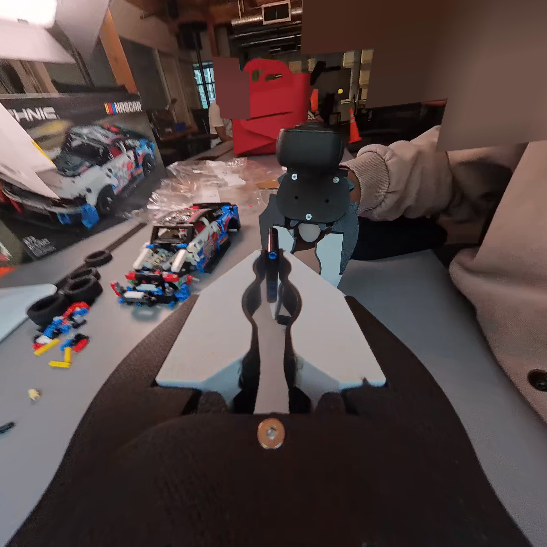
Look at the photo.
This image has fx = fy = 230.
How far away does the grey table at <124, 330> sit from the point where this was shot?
28.8 cm
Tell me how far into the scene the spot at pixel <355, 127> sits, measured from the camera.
465.5 cm
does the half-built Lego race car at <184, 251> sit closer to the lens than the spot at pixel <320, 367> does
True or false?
false
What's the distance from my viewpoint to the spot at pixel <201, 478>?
4.4 cm
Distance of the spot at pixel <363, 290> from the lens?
30.3 cm
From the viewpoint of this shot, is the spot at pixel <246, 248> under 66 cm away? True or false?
true
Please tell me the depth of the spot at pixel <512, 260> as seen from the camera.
19.2 cm
